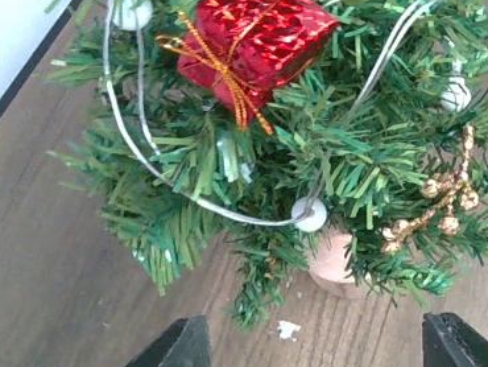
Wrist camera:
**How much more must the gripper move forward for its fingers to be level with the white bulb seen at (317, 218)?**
Estimated 11.9 cm.

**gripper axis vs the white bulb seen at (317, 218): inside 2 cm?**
no

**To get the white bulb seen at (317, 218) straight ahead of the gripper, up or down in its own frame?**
It's down.

